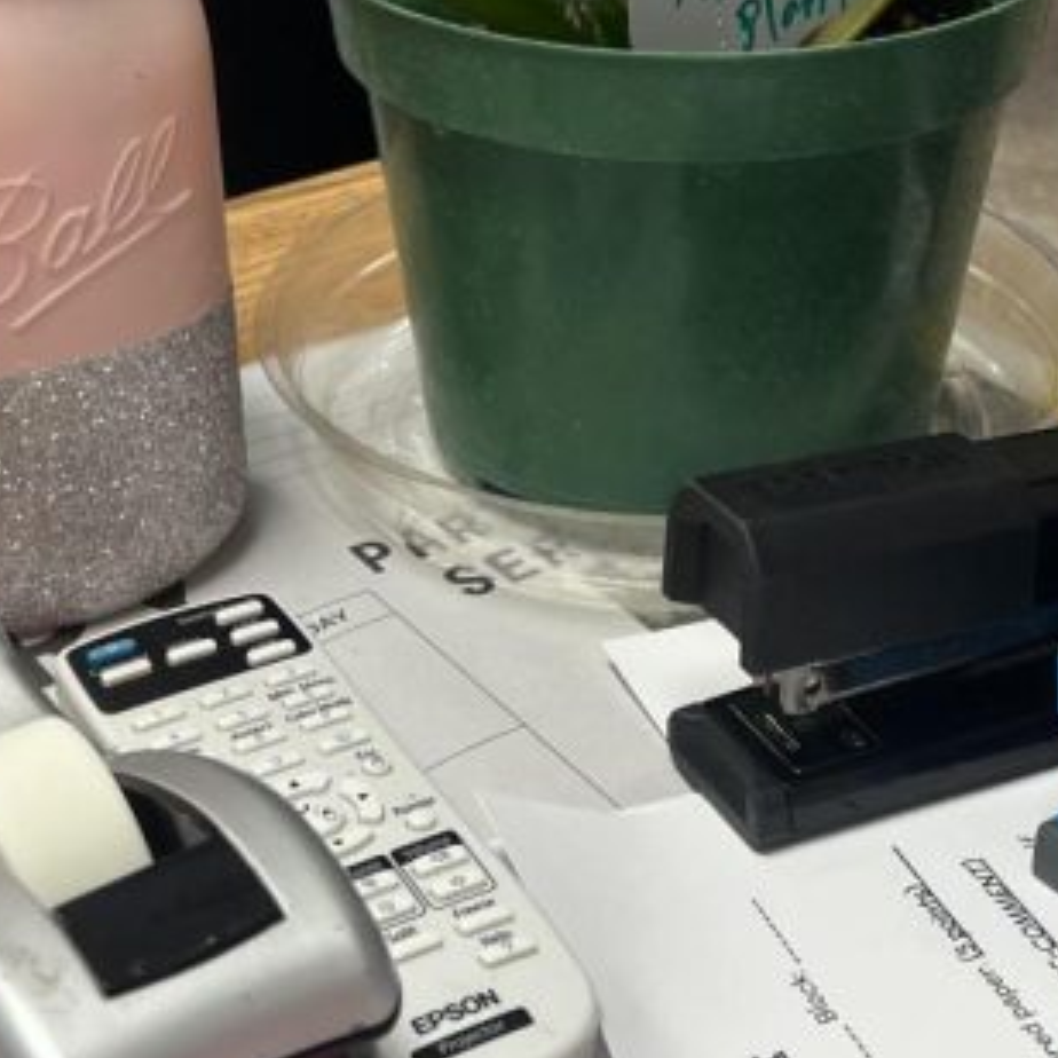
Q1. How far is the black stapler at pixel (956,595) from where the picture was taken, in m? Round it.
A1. Roughly 0.54 metres from the viewpoint.

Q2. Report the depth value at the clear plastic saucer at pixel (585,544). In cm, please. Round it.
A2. Around 62 centimetres.

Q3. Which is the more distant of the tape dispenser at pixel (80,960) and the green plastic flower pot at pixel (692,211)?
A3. The more distant is the green plastic flower pot.

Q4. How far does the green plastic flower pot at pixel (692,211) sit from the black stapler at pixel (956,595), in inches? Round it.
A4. It's about 4 inches.

